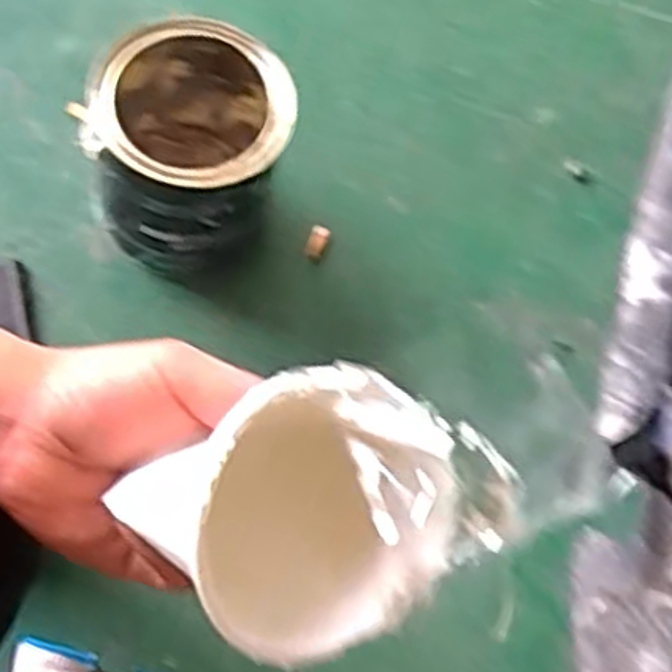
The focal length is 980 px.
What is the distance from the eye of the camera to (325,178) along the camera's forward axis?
952mm

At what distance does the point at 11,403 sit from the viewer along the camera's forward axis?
37.0cm

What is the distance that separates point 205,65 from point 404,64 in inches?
9.98

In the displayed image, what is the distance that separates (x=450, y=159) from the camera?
1000 millimetres

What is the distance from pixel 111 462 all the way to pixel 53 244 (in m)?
0.555

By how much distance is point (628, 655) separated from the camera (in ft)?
2.128

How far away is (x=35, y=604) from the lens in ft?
2.425

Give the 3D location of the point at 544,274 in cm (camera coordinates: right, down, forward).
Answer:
(19.1, -5.6, 96.1)

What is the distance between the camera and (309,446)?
374mm

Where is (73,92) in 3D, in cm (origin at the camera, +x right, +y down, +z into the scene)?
(-25.6, -23.6, 94.0)

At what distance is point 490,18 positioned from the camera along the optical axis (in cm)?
109.1

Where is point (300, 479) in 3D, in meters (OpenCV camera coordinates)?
(-0.014, 0.054, 0.367)

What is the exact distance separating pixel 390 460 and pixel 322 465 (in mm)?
63

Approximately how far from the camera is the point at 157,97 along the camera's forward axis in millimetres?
898

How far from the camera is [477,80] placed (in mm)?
1048

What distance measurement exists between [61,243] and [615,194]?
54.5cm

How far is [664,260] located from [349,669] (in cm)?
39.1
